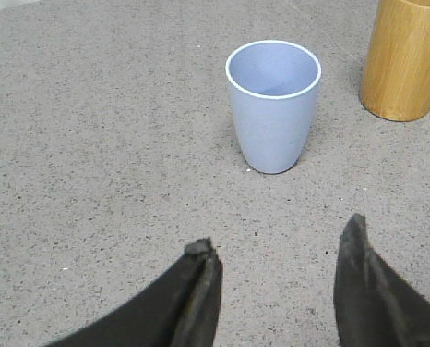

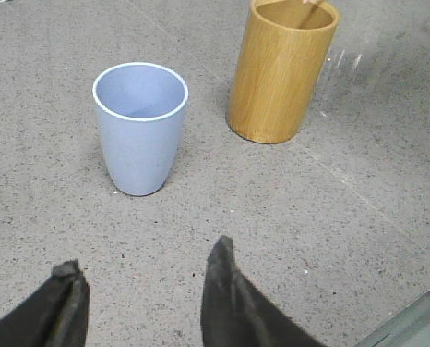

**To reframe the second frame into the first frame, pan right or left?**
left

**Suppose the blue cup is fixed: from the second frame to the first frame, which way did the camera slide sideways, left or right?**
left

